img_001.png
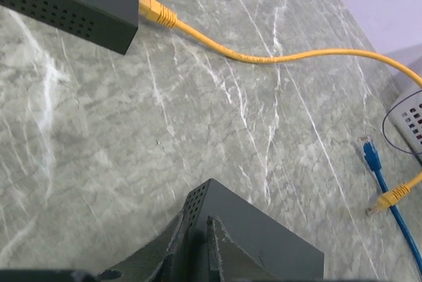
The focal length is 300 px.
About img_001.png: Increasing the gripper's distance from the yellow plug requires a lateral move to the left.
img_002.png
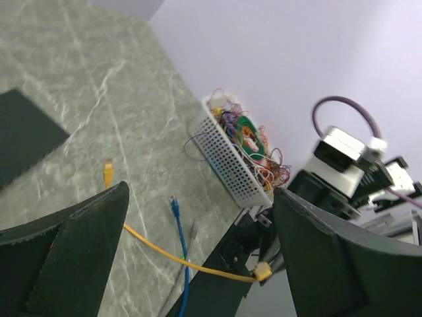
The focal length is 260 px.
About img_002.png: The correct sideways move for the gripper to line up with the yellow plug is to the left.
